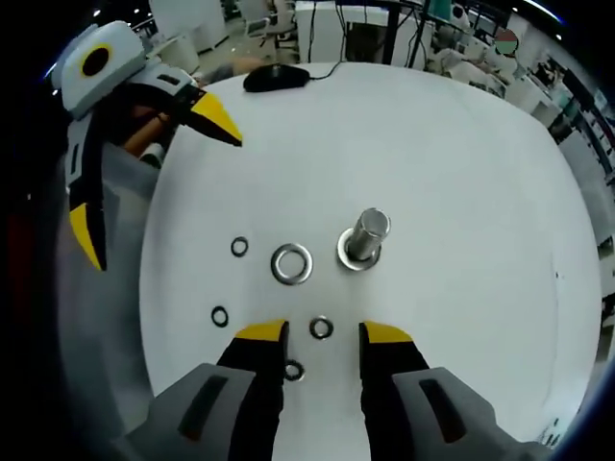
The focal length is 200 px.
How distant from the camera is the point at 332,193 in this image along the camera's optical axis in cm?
19.0

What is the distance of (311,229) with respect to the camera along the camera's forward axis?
179mm

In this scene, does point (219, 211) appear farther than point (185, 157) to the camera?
No

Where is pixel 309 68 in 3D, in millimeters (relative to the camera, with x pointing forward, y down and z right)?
(289, -312, -10)

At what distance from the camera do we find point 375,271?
0.164 meters

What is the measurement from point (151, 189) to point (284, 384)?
11.48 inches

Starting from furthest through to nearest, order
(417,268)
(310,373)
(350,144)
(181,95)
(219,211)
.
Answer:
(350,144), (219,211), (417,268), (310,373), (181,95)

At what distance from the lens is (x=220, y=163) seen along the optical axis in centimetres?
21.1

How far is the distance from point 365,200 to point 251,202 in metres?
0.110

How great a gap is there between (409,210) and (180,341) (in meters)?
0.258

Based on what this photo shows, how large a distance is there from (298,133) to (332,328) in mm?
212

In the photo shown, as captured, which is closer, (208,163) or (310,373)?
(310,373)

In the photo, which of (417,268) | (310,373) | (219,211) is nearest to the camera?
(310,373)

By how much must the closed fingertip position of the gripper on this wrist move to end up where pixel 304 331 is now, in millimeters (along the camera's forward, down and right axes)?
(24, 16, -13)

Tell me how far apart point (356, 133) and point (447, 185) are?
124mm

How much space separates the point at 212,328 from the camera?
150 mm

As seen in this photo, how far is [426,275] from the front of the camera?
16.0cm

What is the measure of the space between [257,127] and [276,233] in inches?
6.02

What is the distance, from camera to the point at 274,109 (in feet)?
0.793

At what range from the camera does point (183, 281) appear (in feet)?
0.542

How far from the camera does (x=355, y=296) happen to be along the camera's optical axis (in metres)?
0.157

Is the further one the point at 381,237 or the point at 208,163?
the point at 208,163

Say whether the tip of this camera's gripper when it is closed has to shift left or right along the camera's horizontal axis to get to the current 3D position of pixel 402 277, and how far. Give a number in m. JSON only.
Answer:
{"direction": "right", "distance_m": 0.071}

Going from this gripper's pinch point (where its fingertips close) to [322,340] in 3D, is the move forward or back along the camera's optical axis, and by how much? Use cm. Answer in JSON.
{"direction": "forward", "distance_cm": 2.1}

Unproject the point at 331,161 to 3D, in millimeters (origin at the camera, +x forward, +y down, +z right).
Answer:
(204, -76, 17)

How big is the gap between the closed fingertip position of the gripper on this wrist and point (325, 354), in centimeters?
3.8

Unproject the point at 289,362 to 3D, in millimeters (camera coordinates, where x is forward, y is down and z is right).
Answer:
(140, 103, -20)
